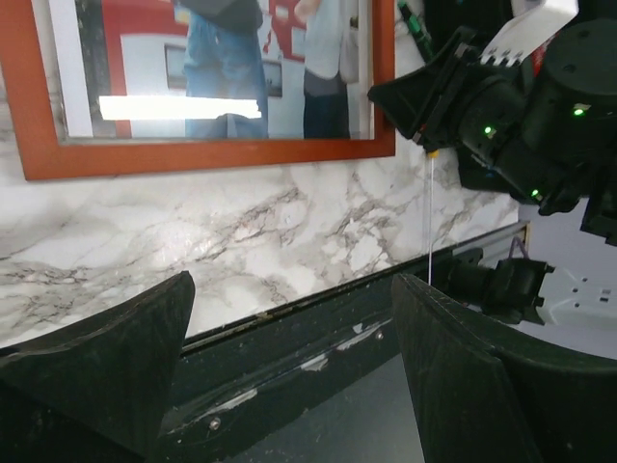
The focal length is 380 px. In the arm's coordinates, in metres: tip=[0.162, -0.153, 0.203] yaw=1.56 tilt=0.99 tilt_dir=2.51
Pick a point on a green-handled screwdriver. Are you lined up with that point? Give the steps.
Green-handled screwdriver: at (422, 42)
Where the gripper would land if lowered vertically: (141, 237)
Error right in the picture ≈ 0.344 m
Error up in the picture ≈ 0.218 m
Picture right, in the arm's axes = (cos(yaw), sin(yaw)) = (cos(1.56), sin(1.56)) = (0.011, 1.000)
Picture up, in the arm's axes = (-sin(yaw), cos(yaw)) = (-1.000, 0.011)
Move = error right × picture right + error up × picture up = 0.344 × (0.011, 1.000) + 0.218 × (-1.000, 0.011) = (-0.214, 0.346) m
Goal = tip + move = (0.162, -0.153) + (-0.214, 0.346) = (-0.052, 0.193) m
Length of the move = √((-0.214)² + 0.346²) = 0.407 m
Lined up (within 0.02 m)? 0.407 ≥ 0.02, so no
